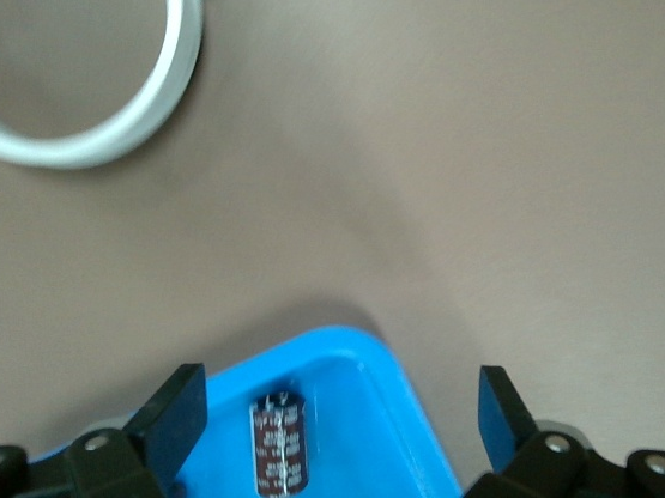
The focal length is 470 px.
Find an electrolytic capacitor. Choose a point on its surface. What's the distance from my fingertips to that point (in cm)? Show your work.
Where the fingertips would meet: at (342, 391), depth ≈ 16.4 cm
Electrolytic capacitor: at (278, 444), depth ≈ 23.6 cm
Ahead = object depth − fingertip depth = 23.6 − 16.4 = 7.2 cm
Right of the fingertips ≈ -3.7 cm
Down from the fingertips ≈ 5.5 cm
Straight-line distance = √(ahead² + right² + down²) = √(7.2² + (-3.7)² + 5.5²) = 9.8 cm
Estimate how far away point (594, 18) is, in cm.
25.0
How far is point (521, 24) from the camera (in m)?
0.253
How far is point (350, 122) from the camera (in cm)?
26.1
